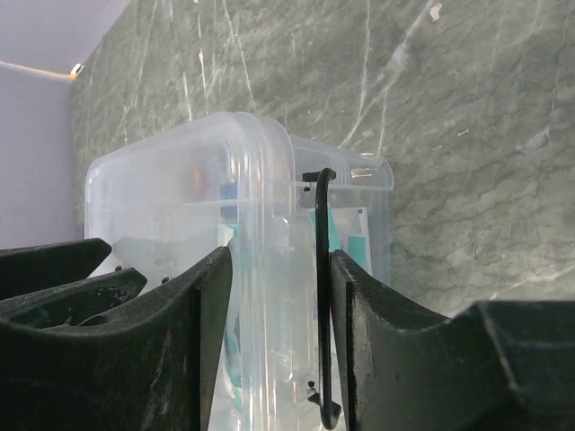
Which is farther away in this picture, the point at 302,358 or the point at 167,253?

point at 167,253

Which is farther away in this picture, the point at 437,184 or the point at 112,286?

point at 437,184

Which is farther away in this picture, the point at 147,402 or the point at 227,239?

point at 227,239

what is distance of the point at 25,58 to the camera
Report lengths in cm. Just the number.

70.2

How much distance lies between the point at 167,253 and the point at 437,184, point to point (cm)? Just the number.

17.1

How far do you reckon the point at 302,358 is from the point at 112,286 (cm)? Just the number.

11.0

